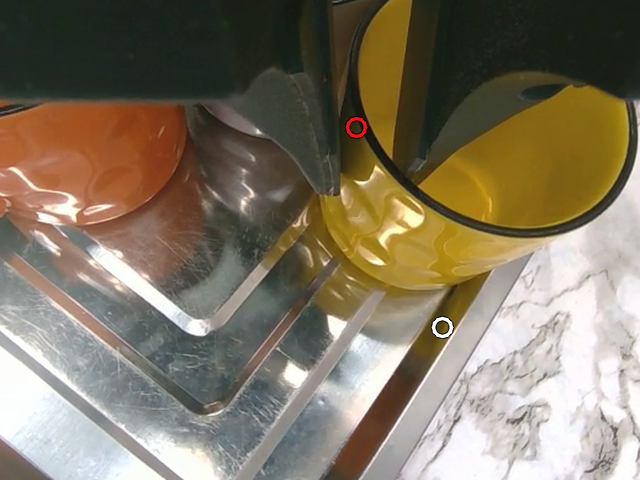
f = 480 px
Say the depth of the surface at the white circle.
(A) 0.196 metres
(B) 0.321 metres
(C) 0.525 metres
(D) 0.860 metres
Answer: A
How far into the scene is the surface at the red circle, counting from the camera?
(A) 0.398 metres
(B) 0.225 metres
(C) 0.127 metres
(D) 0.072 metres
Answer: C
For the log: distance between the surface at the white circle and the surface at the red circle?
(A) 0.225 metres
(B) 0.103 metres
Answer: B
